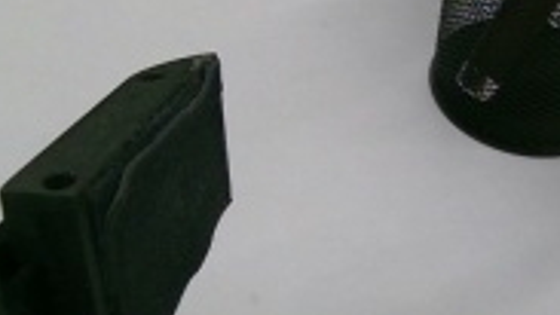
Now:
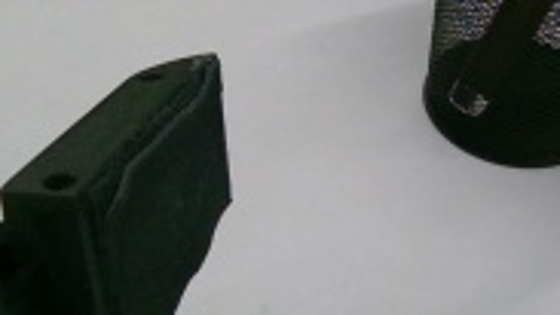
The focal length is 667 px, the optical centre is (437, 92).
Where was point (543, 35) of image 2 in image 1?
[559, 15]
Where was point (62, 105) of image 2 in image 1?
[50, 76]
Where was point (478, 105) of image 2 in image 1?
[488, 89]
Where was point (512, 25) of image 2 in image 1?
[527, 4]
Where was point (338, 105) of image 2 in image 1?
[340, 84]
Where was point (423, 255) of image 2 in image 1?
[425, 245]
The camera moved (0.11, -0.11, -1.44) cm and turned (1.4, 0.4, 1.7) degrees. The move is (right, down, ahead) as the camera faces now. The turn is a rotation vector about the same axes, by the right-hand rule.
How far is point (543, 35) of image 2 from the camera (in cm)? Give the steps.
Match in image 1: (559, 15)
Lens distortion: small
Without the rotation = (559, 15) rotated by (-1.4, -0.4, -1.7) degrees = (552, 28)
Shift in x = 552 - 543 = 9 px, too small to triangulate
Depth ≈ 23.1 cm
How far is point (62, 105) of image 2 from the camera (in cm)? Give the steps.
Match in image 1: (50, 76)
Lens distortion: small
Without the rotation = (50, 76) rotated by (-1.4, -0.4, -1.7) degrees = (44, 104)
Shift in x = 44 - 62 = -18 px
Pixels from centre = 44 - 437 = -393 px
Depth = (focal length · move right - pixels from centre · move ahead) / shift = (667 · 0.11 - (-393) · (-1.44)) / (-18) = (73.37 - 565.92) / (-18) = -492.55 / (-18) = 27.4 cm
